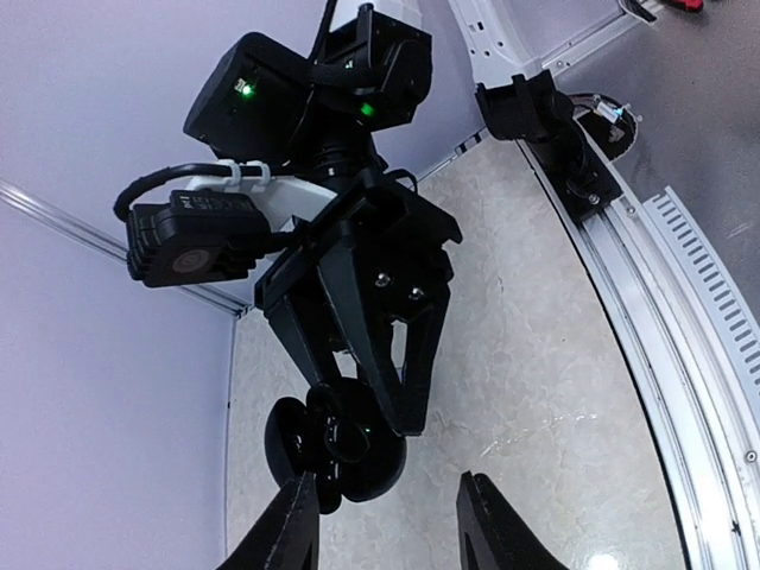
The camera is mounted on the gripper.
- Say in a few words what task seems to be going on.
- Handling a glossy black object, possibly passing it between grippers
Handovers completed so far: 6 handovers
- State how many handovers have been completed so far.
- 6 handovers
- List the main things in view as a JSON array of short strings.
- ["black robot gripper", "glossy black rounded object", "black cables", "second robot arm part", "metal rail", "slotted pale strip", "pale marbled surface", "pale wall panels"]
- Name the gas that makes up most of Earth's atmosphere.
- Nitrogen
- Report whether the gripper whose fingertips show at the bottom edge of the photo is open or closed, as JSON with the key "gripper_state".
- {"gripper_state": "open"}
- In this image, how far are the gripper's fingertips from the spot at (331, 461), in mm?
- Estimated at 53 mm.
